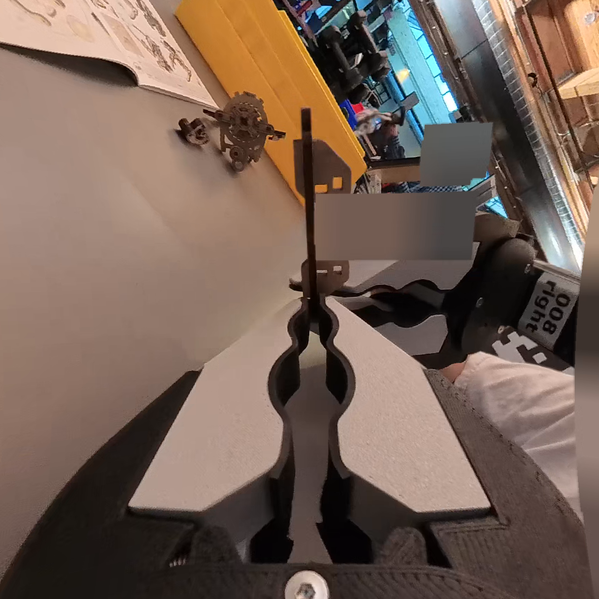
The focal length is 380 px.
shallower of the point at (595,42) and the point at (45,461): point at (45,461)
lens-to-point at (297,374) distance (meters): 0.107
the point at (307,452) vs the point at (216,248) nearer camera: point at (307,452)
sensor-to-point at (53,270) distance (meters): 0.152
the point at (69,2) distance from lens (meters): 0.248
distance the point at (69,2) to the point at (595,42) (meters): 6.250
